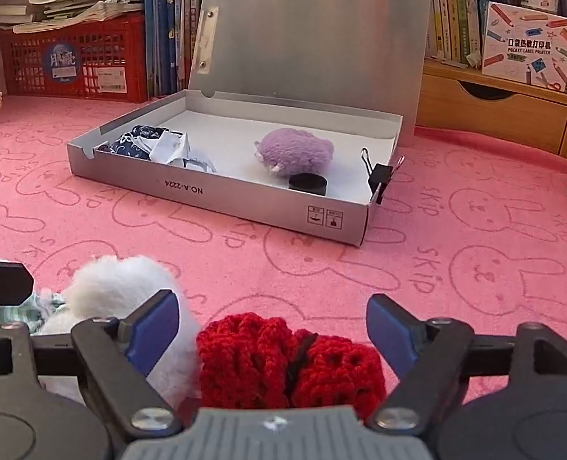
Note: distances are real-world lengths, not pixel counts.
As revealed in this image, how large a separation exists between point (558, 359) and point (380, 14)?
1.570ft

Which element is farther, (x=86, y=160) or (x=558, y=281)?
(x=86, y=160)

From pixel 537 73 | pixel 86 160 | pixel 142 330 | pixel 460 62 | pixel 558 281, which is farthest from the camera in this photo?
pixel 460 62

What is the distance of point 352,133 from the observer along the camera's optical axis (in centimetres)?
48.4

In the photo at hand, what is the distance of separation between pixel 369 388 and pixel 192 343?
79 millimetres

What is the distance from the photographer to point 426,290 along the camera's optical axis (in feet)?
0.877

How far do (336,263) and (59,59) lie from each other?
631 millimetres

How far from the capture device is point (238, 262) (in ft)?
0.938

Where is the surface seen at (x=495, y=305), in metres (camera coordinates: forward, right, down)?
(0.252, 0.141, 0.053)

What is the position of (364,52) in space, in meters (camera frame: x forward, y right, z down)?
(0.471, 0.099, -0.215)

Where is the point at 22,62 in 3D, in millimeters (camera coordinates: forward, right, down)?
(653, -511, -317)

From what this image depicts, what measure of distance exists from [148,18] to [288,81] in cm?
24.2

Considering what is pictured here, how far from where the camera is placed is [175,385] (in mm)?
170

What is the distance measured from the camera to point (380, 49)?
1.517 feet

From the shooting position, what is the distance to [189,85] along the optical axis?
55.3 centimetres

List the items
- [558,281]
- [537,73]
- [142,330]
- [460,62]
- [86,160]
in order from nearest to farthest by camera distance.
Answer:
[142,330]
[558,281]
[86,160]
[537,73]
[460,62]

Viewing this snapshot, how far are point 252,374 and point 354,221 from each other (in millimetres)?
156

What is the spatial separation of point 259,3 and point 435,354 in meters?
0.537

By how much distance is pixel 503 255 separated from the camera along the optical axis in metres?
0.298

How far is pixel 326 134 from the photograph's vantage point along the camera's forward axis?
482 millimetres

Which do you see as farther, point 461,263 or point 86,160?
point 86,160

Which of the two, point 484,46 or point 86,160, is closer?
point 86,160

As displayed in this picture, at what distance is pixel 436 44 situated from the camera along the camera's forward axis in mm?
509
